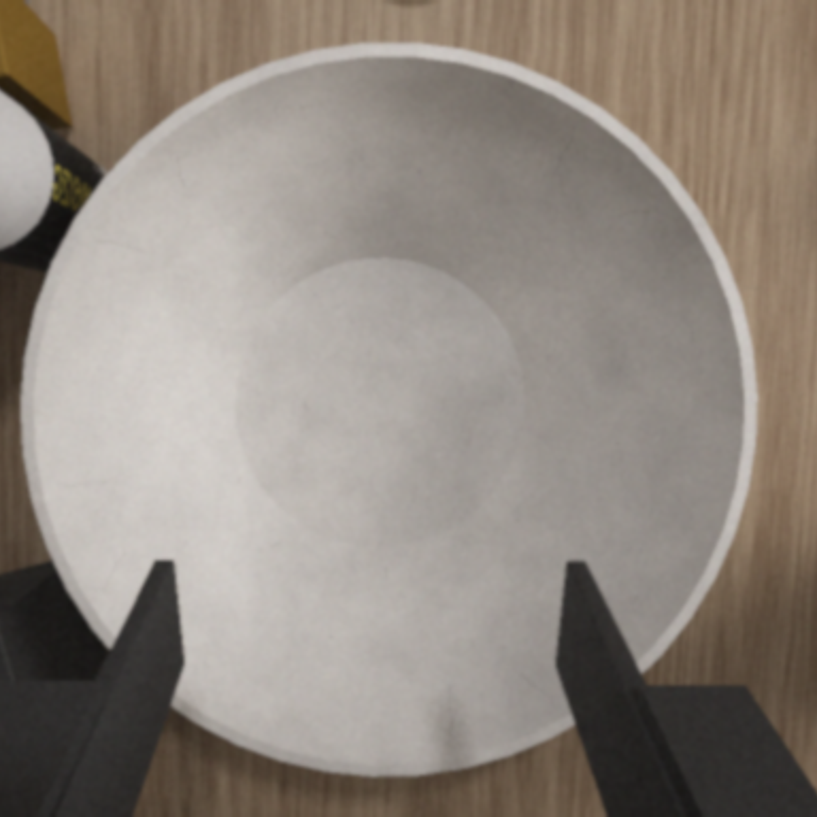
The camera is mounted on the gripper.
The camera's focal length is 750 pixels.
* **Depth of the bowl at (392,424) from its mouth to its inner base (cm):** 7.5
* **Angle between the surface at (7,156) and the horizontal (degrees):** 67
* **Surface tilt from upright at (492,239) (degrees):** 38
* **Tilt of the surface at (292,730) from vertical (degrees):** 19
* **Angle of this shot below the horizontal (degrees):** 83
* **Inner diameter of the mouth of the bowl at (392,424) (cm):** 21.1
